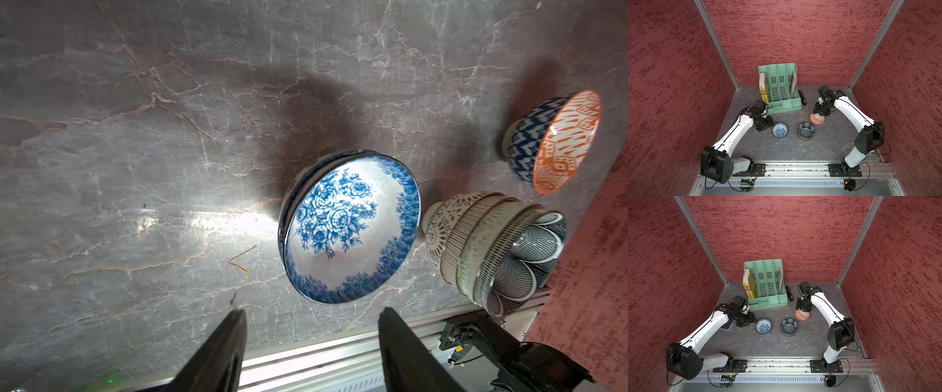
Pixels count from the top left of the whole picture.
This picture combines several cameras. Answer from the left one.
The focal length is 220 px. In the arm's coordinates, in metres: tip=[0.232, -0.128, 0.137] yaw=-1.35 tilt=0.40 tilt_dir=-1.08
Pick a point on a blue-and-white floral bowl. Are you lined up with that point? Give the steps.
Blue-and-white floral bowl: at (350, 227)
Where the gripper would land: (277, 244)
Error right in the image ~ 0.082 m
Error up in the image ~ -0.026 m (measured parallel to the ground, though from here the point appears above the landing spot)
Image right, in the arm's axes = (cos(yaw), sin(yaw)) = (cos(-1.35), sin(-1.35)) = (0.219, -0.976)
Image up, in the arm's axes = (-sin(yaw), cos(yaw)) = (0.976, 0.219)
Move = error right * image right + error up * image up = 0.082 * (0.219, -0.976) + (-0.026) * (0.976, 0.219) = (-0.007, -0.086) m
Target = tip + move = (0.232, -0.128) + (-0.007, -0.086) = (0.225, -0.214) m
Length of the move = sqrt((-0.007)**2 + (-0.086)**2) = 0.086 m
Lined up (within 0.02 m)? 0.086 >= 0.02, so no
